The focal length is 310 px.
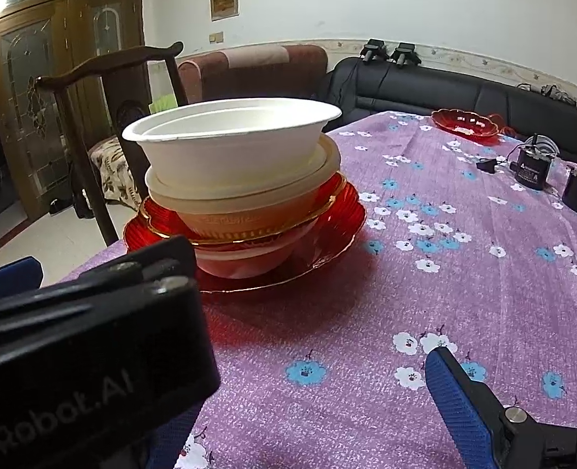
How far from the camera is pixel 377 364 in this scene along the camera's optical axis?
0.18 m

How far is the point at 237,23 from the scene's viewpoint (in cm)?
202.3

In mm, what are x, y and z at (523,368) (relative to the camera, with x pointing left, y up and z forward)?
(-161, -90, 155)

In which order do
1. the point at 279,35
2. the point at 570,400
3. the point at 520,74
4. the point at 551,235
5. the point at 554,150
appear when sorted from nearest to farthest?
1. the point at 570,400
2. the point at 551,235
3. the point at 554,150
4. the point at 520,74
5. the point at 279,35

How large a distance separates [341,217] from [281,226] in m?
0.07

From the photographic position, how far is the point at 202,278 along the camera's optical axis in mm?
226

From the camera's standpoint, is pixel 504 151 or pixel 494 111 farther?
pixel 494 111

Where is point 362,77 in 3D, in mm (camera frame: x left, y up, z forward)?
(-378, 857, 1501)

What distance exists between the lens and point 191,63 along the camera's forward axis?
44.52 inches

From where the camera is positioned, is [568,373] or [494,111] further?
[494,111]

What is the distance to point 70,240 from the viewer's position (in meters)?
1.84

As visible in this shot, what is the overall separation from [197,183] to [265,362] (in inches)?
4.54

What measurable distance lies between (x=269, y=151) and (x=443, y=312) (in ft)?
0.55

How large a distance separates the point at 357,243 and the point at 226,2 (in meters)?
2.58

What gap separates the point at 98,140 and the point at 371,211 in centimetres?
312.1

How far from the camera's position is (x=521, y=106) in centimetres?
108.6

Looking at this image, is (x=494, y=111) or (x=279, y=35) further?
(x=279, y=35)

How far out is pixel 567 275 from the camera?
223mm

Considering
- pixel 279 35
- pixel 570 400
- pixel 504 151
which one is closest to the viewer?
pixel 570 400

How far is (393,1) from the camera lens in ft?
4.49

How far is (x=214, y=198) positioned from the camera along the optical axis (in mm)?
171

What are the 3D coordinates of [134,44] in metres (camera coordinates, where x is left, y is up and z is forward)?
(1.623, 1.976, 2.500)

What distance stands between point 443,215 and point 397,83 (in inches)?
53.84
